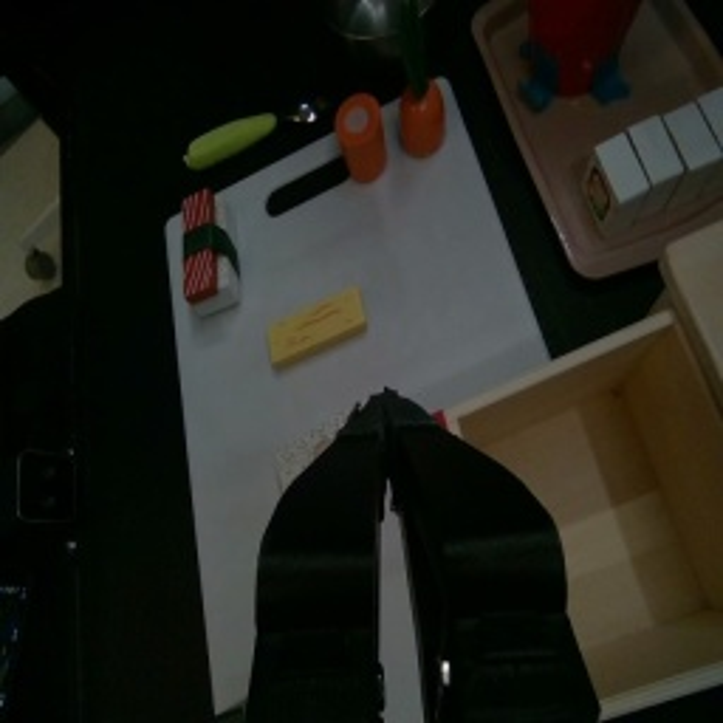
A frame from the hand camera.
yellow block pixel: (320, 329)
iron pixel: Not in the image
